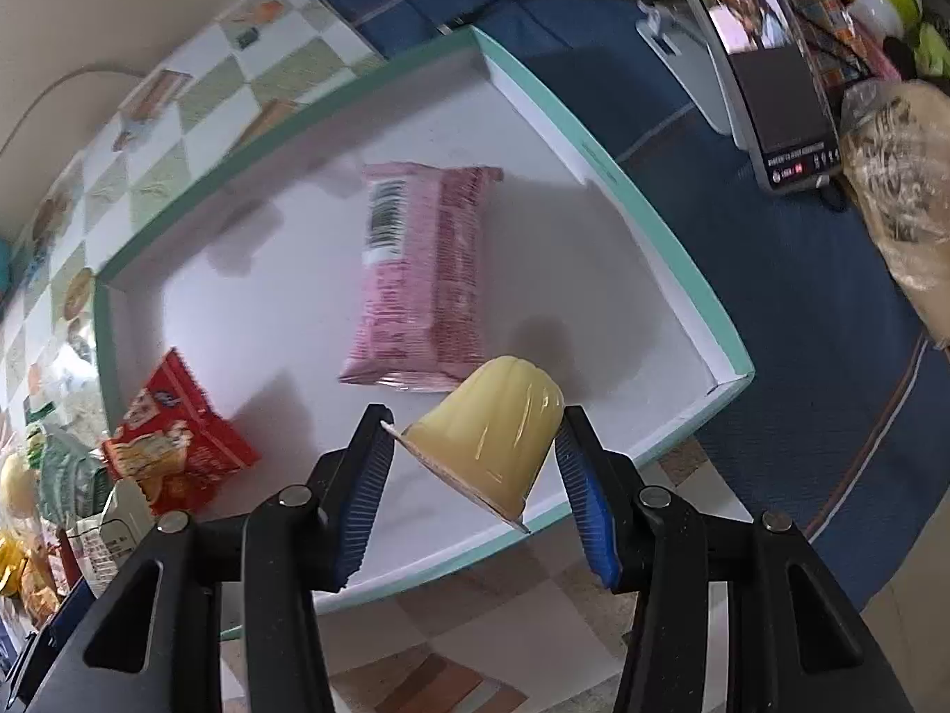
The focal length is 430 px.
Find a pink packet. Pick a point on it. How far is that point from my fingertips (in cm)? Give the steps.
Where the fingertips would meet: pixel (473, 420), depth: about 12.9 cm
Pink packet: pixel (418, 338), depth: about 15.5 cm
Ahead = object depth - fingertip depth = 15.5 - 12.9 = 2.6 cm
Right of the fingertips: about -2.0 cm
Down from the fingertips: about -2.3 cm
Total distance = sqrt(ahead^2 + right^2 + down^2) = sqrt(2.6^2 + (-2.0)^2 + (-2.3)^2) = 4.0 cm
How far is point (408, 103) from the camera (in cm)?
23.2
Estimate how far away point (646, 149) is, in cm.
20.9
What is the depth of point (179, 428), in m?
0.160
